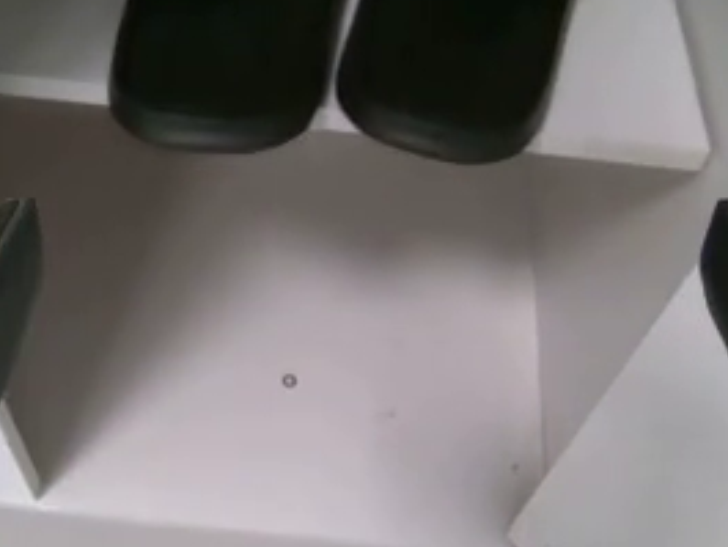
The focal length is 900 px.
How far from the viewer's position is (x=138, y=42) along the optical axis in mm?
305

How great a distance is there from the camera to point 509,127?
0.971 ft

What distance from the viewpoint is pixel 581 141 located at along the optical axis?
1.022ft

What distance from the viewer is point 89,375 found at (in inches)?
19.93

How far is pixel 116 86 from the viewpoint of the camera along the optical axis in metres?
0.299

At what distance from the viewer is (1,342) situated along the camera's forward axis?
108 millimetres
